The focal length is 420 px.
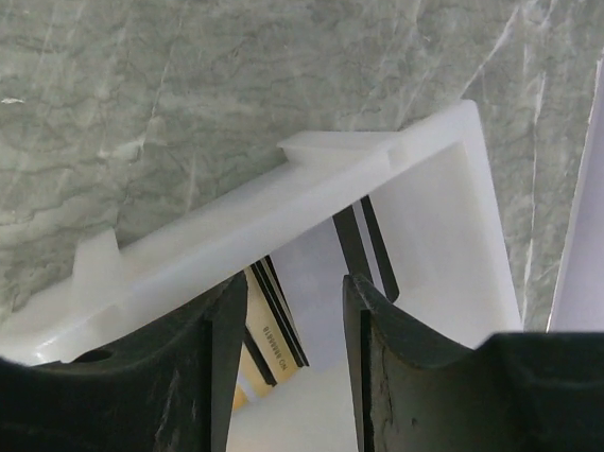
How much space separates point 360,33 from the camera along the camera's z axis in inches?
7.71

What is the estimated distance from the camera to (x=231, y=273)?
0.406 feet

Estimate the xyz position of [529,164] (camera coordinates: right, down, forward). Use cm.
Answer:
(14.9, -4.0, 26.9)

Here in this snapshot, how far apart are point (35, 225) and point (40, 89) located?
0.159 feet

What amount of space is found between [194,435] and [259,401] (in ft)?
0.46

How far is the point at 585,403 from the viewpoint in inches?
1.18

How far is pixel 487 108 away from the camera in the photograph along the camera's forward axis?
24.2cm

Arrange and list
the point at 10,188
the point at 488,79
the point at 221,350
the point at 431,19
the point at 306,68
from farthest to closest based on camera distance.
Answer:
1. the point at 488,79
2. the point at 431,19
3. the point at 306,68
4. the point at 10,188
5. the point at 221,350

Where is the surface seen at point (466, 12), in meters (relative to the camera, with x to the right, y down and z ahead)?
(0.088, -0.115, 0.221)

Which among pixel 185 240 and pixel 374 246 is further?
pixel 374 246

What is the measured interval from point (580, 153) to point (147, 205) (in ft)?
0.96

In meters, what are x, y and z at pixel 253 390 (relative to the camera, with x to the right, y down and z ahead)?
(-0.022, 0.076, 0.192)

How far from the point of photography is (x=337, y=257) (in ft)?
0.70

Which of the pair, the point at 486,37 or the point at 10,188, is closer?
the point at 10,188

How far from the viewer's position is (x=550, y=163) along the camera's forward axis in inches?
10.96

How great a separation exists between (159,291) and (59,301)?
5.8 cm

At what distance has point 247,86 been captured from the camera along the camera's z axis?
0.18m

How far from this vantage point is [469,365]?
38 millimetres

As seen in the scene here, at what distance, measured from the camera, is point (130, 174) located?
16.5 centimetres

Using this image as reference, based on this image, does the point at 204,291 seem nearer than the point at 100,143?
Yes

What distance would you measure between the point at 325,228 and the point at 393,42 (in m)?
0.10

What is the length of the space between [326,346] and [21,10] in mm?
192

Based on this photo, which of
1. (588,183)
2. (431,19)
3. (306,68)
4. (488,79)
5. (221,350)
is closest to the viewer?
(221,350)
